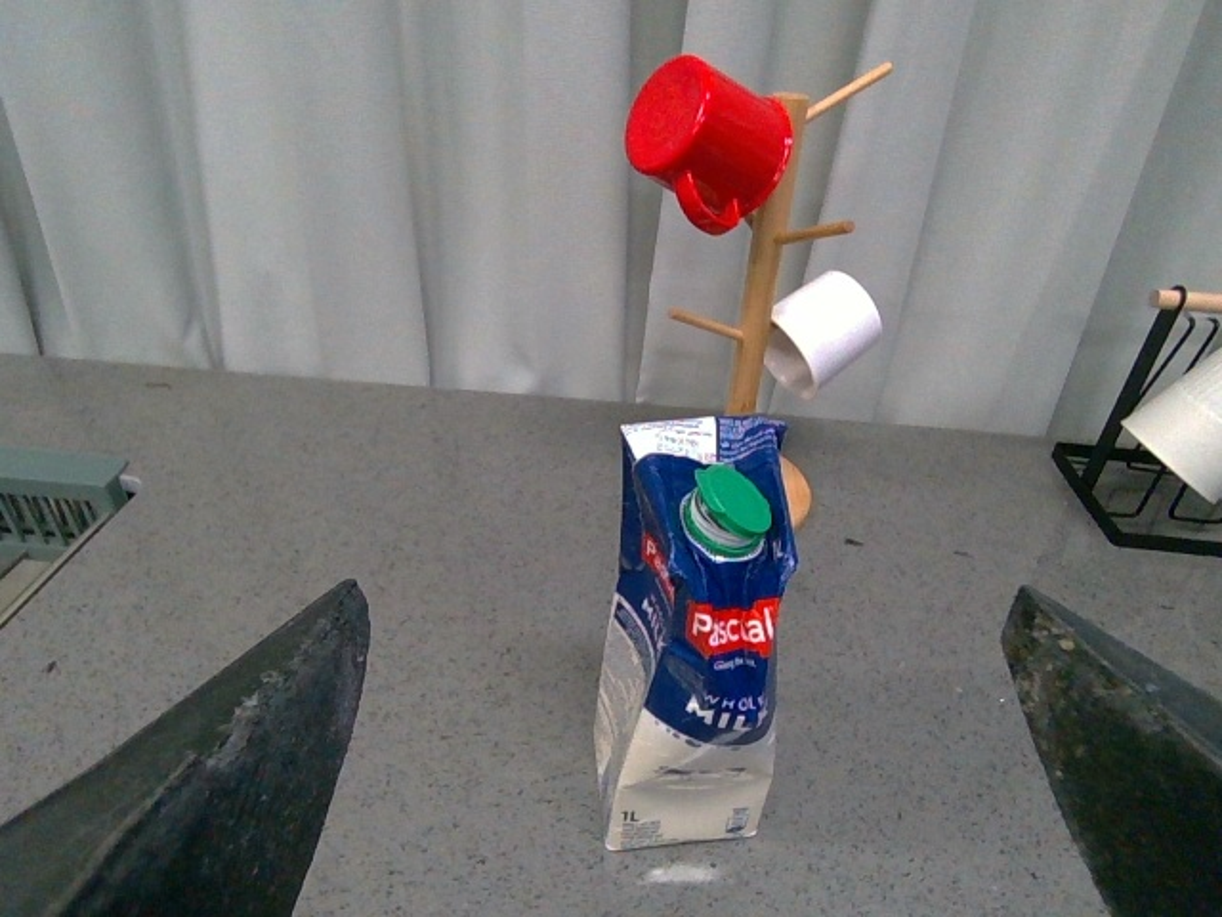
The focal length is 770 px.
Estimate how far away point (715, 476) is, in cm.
27.6
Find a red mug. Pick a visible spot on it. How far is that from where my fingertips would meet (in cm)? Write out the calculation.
Where the fingertips would meet: at (687, 609), depth ~ 10.2 cm
Red mug: at (711, 138), depth ~ 40.3 cm
Ahead = object depth - fingertip depth = 40.3 - 10.2 = 30.1 cm
Right of the fingertips ~ 4.3 cm
Down from the fingertips ~ -19.5 cm
Distance = sqrt(ahead**2 + right**2 + down**2) = sqrt(30.1**2 + 4.3**2 + (-19.5)**2) = 36.1 cm
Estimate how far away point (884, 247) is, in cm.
62.2
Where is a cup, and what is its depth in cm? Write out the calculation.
Position in the image: (825, 323)
Edge pixels: (770, 371), (863, 290)
Span in the image = sqrt((863 - 770)**2 + (371 - 290)**2) = 123 px
True span ~ 8.7 cm
Distance from the camera = focal length * true span / span in the image = 770 * 8.7 / 123 = 54.5 cm
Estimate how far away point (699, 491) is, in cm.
27.4
